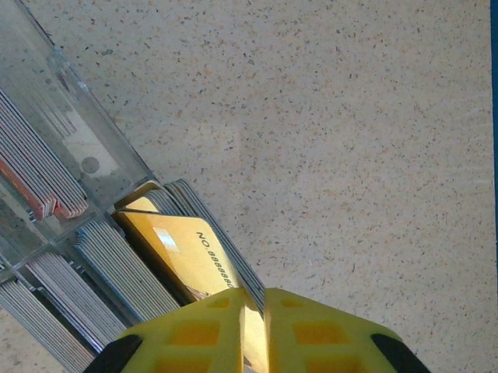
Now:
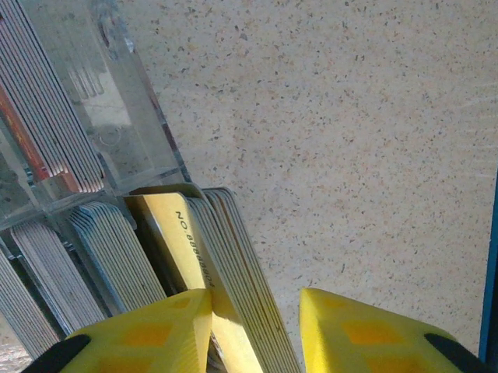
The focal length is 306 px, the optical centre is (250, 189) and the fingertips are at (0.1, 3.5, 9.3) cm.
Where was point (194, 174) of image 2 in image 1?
[211, 180]
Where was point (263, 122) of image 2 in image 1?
[271, 133]
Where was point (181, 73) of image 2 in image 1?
[199, 93]
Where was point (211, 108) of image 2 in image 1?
[225, 122]
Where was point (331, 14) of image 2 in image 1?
[325, 40]
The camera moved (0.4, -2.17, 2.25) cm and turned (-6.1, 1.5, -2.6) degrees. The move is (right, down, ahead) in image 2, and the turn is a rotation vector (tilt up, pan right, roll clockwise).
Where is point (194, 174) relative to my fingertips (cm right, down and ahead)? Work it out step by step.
Match in image 1: (211, 180)
Lens distortion: small
Corrected for the turn = (211, 180) rotated by (6.1, -1.5, 2.6) degrees = (204, 145)
Shift in y = 145 - 174 = -29 px
Pixels from centre = 145 - 189 = -44 px
Depth = (focal length × move down - pixels from centre × move ahead) / shift = (306 × (-2.17) - (-44) × 2.25) / (-29) = (-664.02 - (-99)) / (-29) = -565.02 / (-29) = 19.5 cm
Right of the camera = (x - centre x) × depth / focal length = (194 - 250) × 19.5 / 306 = -3.6 cm
Down from the camera = (y - centre y) × depth / focal length = (174 - 189) × 19.5 / 306 = -1.0 cm
Offset = (right, down, depth) - fingertips = (-3.6, -1.0, 19.5) - (0.1, 3.5, 9.3) = (-3.7, -4.5, 10.2) cm
Would closing now pinch that exact spot? no
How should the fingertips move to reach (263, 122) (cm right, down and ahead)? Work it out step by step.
Match in image 1: (271, 133)
Lens distortion: small
Corrected for the turn = (271, 133) rotated by (6.1, -1.5, 2.6) degrees = (267, 100)
Shift in y = 100 - 122 = -22 px
Pixels from centre = 100 - 189 = -89 px
Depth = (focal length × move down - pixels from centre × move ahead) / shift = (306 × (-2.17) - (-89) × 2.25) / (-22) = (-664.02 - (-200.25)) / (-22) = -463.77 / (-22) = 21.1 cm
Right of the camera = (x - centre x) × depth / focal length = (263 - 250) × 21.1 / 306 = 0.9 cm
Down from the camera = (y - centre y) × depth / focal length = (122 - 189) × 21.1 / 306 = -4.6 cm
Offset = (right, down, depth) - fingertips = (0.9, -4.6, 21.1) - (0.1, 3.5, 9.3) = (0.8, -8.1, 11.8) cm
Would closing now pinch that exact spot? no
